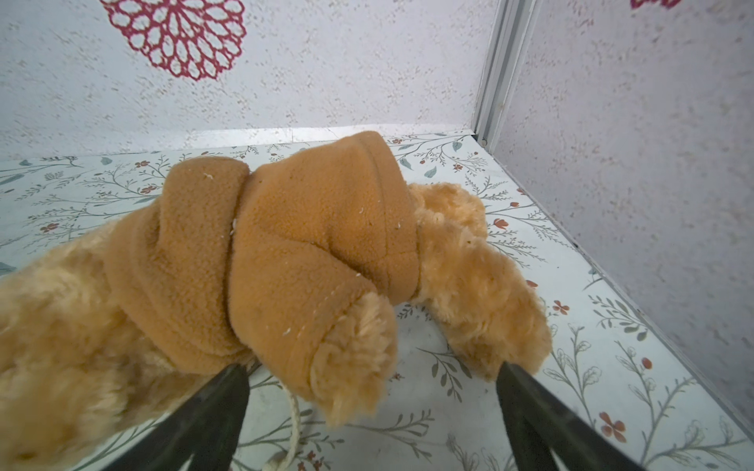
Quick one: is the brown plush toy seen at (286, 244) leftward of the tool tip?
yes
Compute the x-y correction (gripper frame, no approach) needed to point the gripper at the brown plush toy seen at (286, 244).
left by 4.0 cm; up by 3.1 cm
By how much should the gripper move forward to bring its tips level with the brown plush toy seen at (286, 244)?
approximately 3.8 cm
